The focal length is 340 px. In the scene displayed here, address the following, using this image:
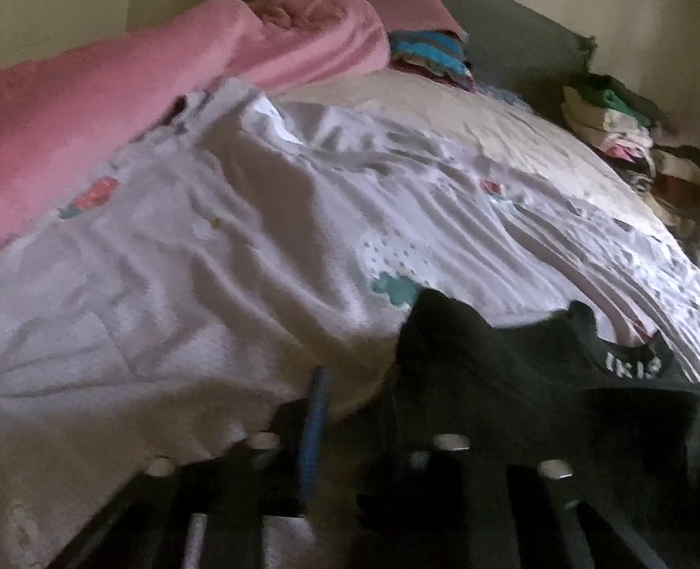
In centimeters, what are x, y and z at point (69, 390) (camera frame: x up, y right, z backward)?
(-5.2, -14.3, -12.3)

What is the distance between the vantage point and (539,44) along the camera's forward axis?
1.268m

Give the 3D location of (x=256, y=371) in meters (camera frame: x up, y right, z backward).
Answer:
(-0.041, -0.045, -0.154)

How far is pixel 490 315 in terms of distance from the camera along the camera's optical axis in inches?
8.52

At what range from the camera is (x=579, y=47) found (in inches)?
48.26

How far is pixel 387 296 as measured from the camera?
0.678 ft

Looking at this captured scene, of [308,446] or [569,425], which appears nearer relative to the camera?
[308,446]

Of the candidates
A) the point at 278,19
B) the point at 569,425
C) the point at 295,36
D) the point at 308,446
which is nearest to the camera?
the point at 308,446

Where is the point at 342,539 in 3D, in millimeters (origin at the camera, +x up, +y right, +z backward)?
(-101, -4, -107)

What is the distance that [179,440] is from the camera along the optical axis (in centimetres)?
12.1

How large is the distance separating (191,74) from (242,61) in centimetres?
19.9

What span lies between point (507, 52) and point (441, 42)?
0.520 metres

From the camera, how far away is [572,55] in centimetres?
125.8

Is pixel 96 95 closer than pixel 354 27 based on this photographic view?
Yes

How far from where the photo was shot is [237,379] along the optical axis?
149 millimetres

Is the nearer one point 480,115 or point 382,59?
point 480,115

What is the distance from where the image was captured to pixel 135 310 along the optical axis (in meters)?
0.170

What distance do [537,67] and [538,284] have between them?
1785mm

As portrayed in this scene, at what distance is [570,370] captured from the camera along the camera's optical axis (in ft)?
0.604

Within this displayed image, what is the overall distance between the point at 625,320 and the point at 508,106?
1.319 meters

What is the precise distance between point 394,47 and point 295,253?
129.5cm

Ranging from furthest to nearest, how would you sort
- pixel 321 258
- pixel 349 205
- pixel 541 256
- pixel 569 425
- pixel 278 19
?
pixel 278 19, pixel 541 256, pixel 349 205, pixel 321 258, pixel 569 425

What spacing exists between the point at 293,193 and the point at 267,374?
0.153 metres
